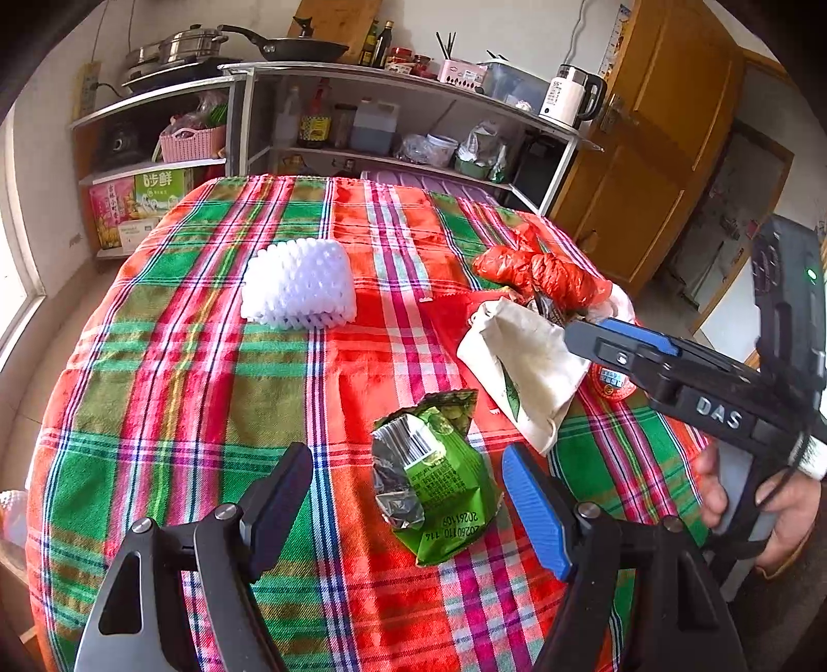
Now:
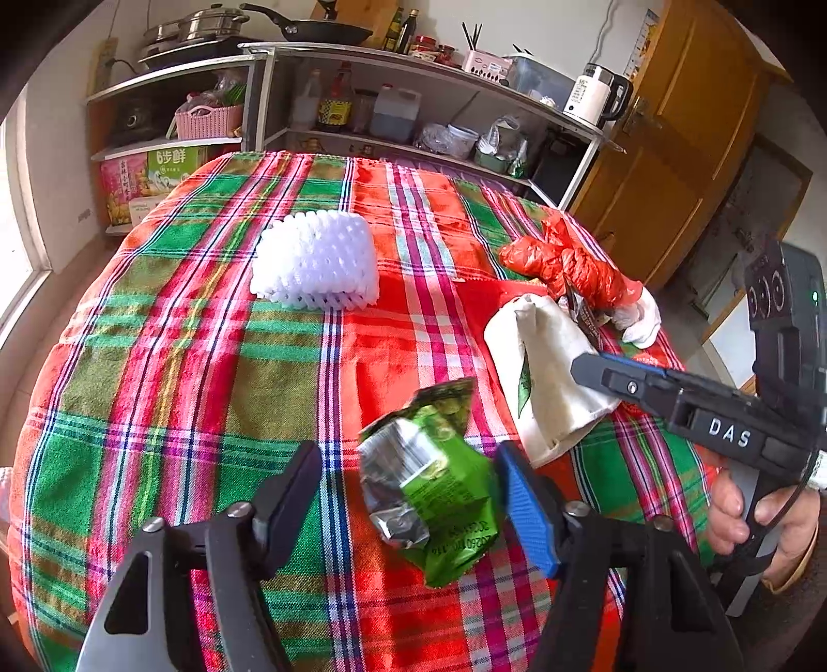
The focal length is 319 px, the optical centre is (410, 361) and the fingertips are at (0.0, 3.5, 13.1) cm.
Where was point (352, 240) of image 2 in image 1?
[329, 264]
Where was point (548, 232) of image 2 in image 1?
[518, 240]
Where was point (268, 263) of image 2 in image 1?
[255, 290]
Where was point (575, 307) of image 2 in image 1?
[543, 311]
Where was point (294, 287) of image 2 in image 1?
[280, 310]
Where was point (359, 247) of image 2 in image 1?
[336, 270]
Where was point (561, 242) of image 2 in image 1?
[530, 248]
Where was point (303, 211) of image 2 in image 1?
[285, 239]
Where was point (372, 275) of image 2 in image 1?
[349, 295]
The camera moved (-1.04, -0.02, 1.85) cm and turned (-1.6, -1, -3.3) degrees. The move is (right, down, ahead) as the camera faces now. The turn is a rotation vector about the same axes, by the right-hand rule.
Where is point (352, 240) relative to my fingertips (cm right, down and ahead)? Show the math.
In image 1: (329, 264)
Lens distortion: small
Without the rotation = (329, 264) rotated by (1.6, 1, 3.3) degrees = (340, 250)
Parallax in x = 340 - 352 = -12 px
Pixels from centre = 340 - 410 = -70 px
Depth = (focal length * move right - pixels from centre * move ahead) / parallax = (319 * (-1.04) - (-70) * 1.85) / (-12) = (-331.76 - (-129.5)) / (-12) = -202.26 / (-12) = 16.9 cm
Right of the camera ~ -3.3 cm
Down from the camera ~ -6.8 cm
Offset = (right, down, depth) - fingertips = (-3.3, -6.8, 16.9) - (0.0, 3.5, 13.1) = (-3.3, -10.3, 3.8) cm
Is that point where the fingertips would close? no
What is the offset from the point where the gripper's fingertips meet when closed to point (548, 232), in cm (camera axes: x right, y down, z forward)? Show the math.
In image 1: (518, 240)
Lens distortion: too large to triangulate
Depth by eye ~ 25.0 cm
Right of the camera ~ 12.4 cm
Down from the camera ~ -11.5 cm
Offset = (right, down, depth) - fingertips = (12.4, -11.5, 25.0) - (0.0, 3.5, 13.1) = (12.4, -15.0, 11.9) cm
Is that point where the fingertips would close? no
